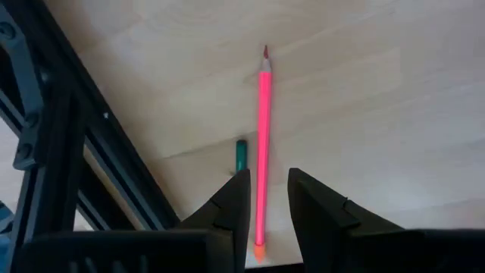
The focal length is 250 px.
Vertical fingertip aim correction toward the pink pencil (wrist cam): up
